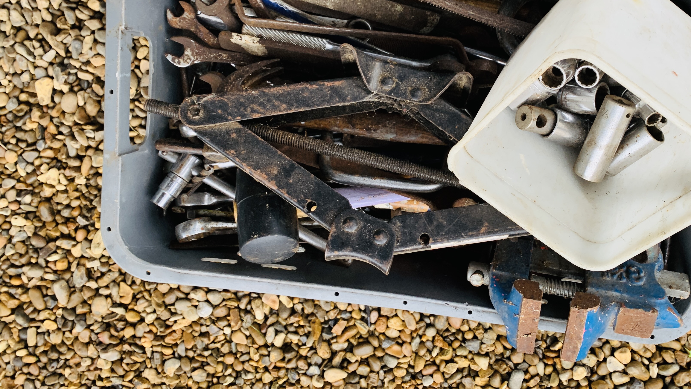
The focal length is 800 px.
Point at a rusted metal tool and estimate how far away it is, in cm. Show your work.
Position in the image: (322, 196)
Endpoints: (148, 103), (525, 233)
Apparent size = √((525 - 148)² + (233 - 103)²) = 399 px
Real size ≈ 36.7 cm
Depth = focal length × real size / apparent size = 800 × 36.7 / 399 = 73.6 cm
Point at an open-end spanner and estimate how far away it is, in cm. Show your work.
Position in the image: (205, 54)
Endpoints: (165, 53), (257, 60)
Apparent size = √((257 - 165)² + (60 - 53)²) = 92 px
Real size ≈ 9.0 cm
Depth = focal length × real size / apparent size = 800 × 9.0 / 92 = 78.3 cm
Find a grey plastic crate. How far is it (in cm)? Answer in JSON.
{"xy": [362, 279], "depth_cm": 82.4}
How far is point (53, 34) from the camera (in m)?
0.97
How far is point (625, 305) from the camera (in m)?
0.77
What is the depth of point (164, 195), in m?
0.82
